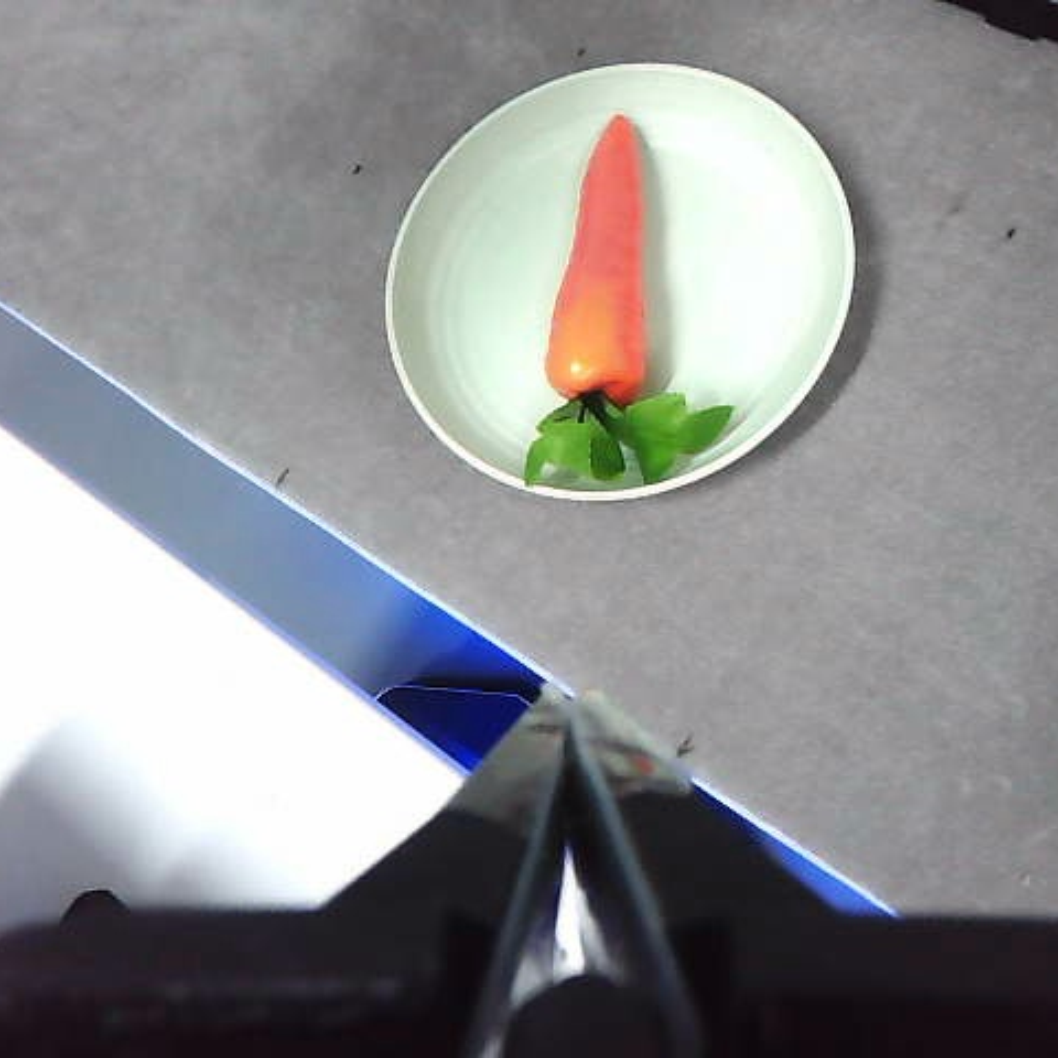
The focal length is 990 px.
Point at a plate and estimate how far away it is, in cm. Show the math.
Location: (746, 203)
Edge pixels: (386, 282), (851, 282)
Size in the image = 851 − 386 = 465 px
Actual size ≈ 19.7 cm
Depth = focal length × actual size / size in the image = 990 × 19.7 / 465 = 41.9 cm
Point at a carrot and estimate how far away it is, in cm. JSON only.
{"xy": [594, 364], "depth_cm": 38.8}
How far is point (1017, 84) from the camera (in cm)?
42.0
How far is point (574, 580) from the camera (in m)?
0.412
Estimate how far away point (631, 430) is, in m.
0.398
